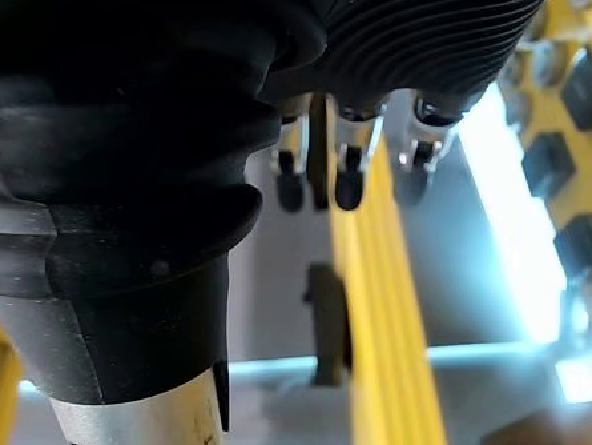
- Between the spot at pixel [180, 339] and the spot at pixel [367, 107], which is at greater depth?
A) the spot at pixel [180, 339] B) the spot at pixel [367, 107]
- B)
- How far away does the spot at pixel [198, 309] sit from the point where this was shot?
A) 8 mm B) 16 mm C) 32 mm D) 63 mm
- D)
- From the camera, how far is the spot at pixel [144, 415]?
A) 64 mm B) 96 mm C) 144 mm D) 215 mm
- A)
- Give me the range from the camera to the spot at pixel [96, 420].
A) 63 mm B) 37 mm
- A)
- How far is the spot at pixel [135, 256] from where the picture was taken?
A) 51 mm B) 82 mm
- A)
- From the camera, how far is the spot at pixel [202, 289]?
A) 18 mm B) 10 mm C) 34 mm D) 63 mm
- D)
